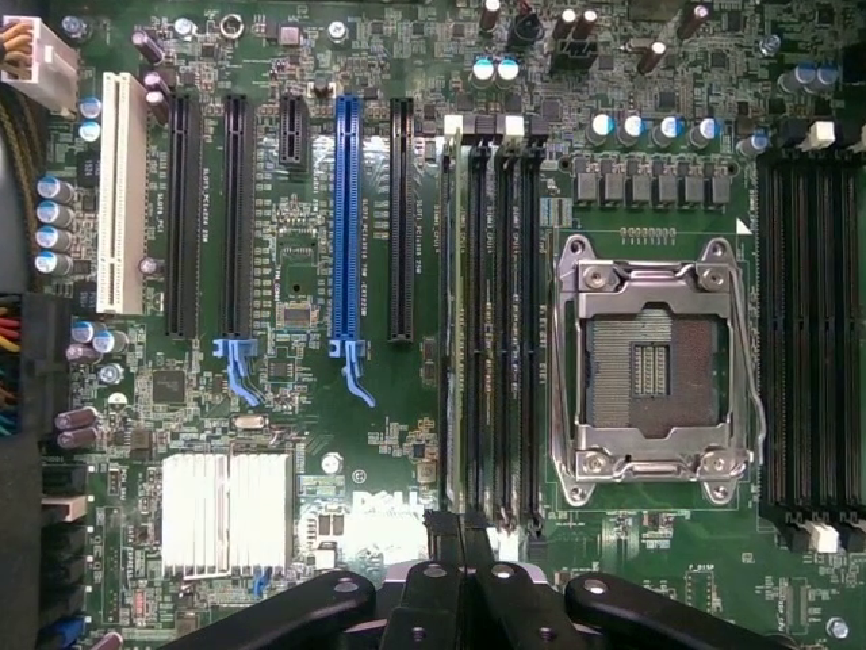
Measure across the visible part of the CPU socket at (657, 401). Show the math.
True span ≈ 8.4 cm
Edges: (657, 262), (657, 481)
Apparent span = 481 − 262 = 219 px
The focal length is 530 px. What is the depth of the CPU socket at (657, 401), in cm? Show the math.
Distance from the camera = focal length × true span / apparent span = 530 × 8.4 / 219 = 20.3 cm
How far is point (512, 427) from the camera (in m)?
0.20
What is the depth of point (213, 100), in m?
0.20
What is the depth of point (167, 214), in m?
0.20
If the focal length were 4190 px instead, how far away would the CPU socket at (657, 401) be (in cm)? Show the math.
Distance from the camera = focal length × true span / apparent span = 4190 × 8.4 / 219 = 160.7 cm
